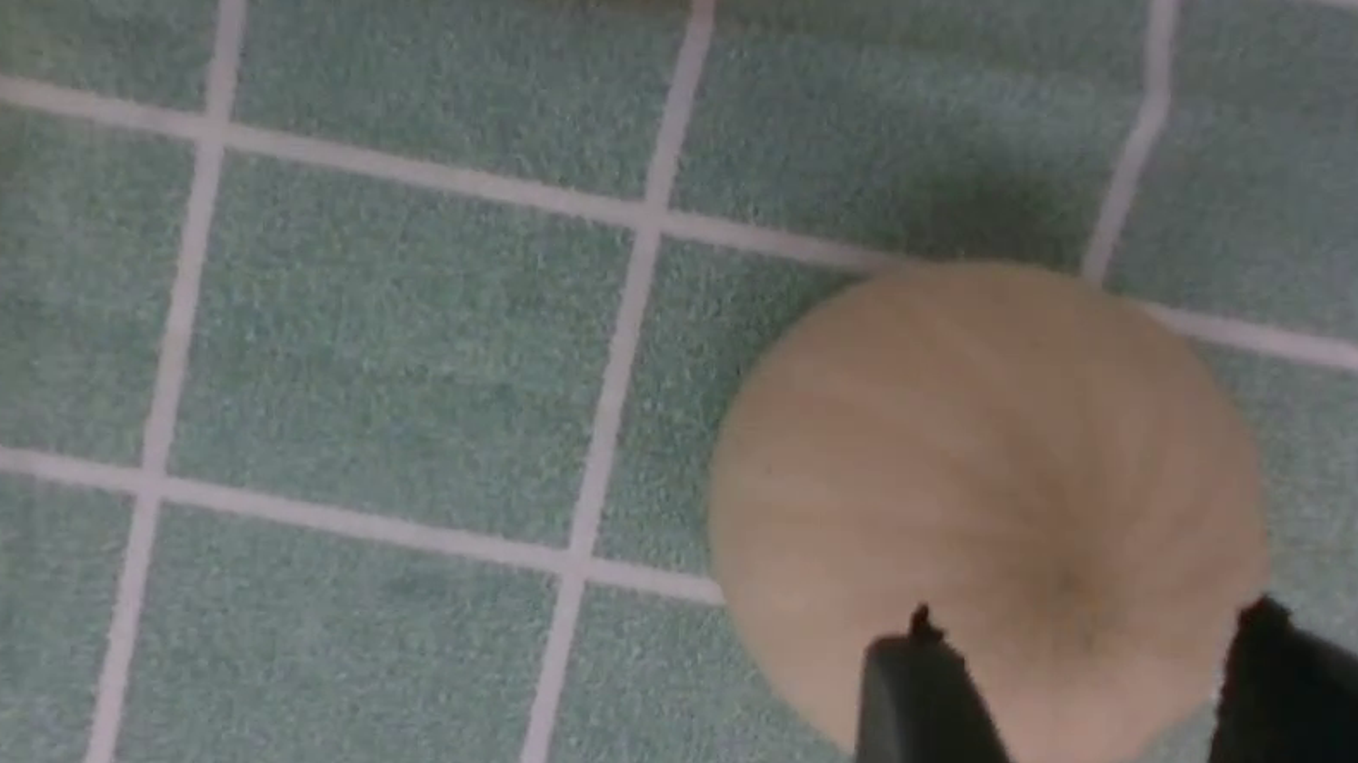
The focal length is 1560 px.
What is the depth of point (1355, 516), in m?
0.173
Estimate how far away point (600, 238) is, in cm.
16.7
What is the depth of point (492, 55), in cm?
16.5
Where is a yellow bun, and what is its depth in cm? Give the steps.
Location: (987, 464)
Opposite edges: (712, 466), (1268, 570)
Span in pixels = √((1268 − 712)² + (570 − 466)²) = 566 px
Physical span ≈ 5.1 cm
Depth = focal length × physical span / span in pixels = 1560 × 5.1 / 566 = 14.1 cm
